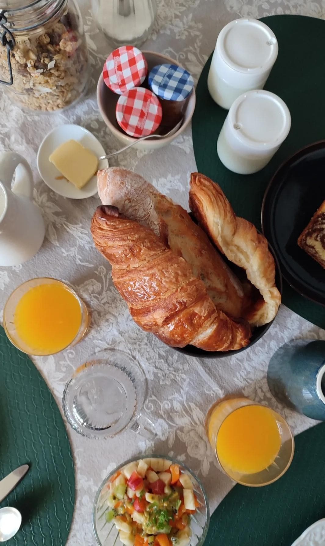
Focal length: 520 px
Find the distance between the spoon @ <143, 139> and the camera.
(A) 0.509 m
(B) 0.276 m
A
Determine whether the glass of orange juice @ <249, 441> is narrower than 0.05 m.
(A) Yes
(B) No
B
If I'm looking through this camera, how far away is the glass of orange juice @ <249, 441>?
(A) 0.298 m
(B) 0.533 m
B
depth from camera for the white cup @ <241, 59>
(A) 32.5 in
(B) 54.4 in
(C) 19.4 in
C
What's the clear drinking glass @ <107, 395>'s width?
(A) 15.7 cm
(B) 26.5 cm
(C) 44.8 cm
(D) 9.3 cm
D
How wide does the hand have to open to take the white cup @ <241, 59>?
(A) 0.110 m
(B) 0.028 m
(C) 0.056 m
C
